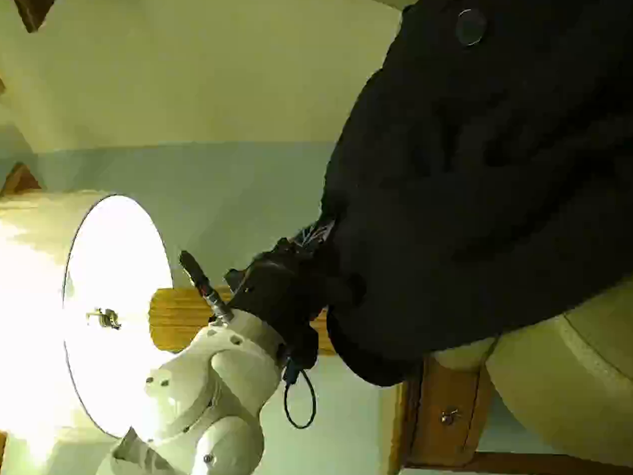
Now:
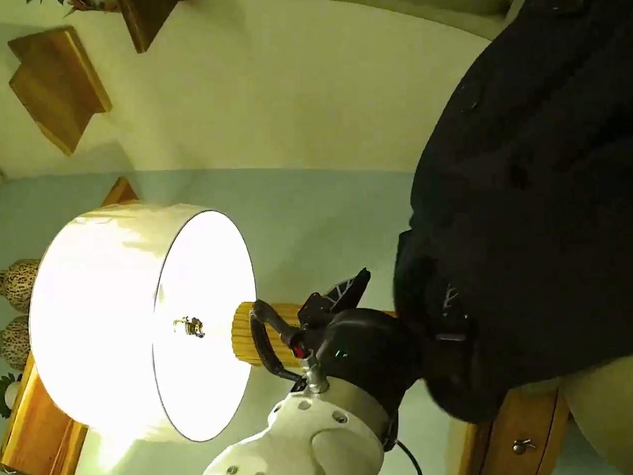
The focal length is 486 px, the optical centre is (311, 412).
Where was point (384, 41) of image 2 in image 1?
[286, 10]
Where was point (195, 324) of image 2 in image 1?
[110, 315]
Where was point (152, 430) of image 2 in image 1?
[73, 431]
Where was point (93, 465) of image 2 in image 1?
[17, 473]
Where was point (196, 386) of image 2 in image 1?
[115, 381]
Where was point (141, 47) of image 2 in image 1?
[32, 27]
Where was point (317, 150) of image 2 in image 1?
[224, 123]
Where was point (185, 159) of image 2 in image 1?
[83, 139]
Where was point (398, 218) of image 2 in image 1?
[312, 190]
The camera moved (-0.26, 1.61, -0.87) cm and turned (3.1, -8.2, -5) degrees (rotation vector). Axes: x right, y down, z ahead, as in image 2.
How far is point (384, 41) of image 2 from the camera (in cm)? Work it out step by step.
Same point in image 1: (286, 10)
Lens distortion: too large to triangulate
Depth ≈ 111.1 cm
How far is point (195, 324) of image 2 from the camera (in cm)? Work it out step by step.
Same point in image 1: (110, 315)
Lens distortion: small
With the camera's turn undone = (110, 315) rotated by (-3.1, 8.2, 5) degrees = (196, 333)
Parallax in y = 333 - 324 = 9 px, too small to triangulate
Depth ≈ 97.1 cm
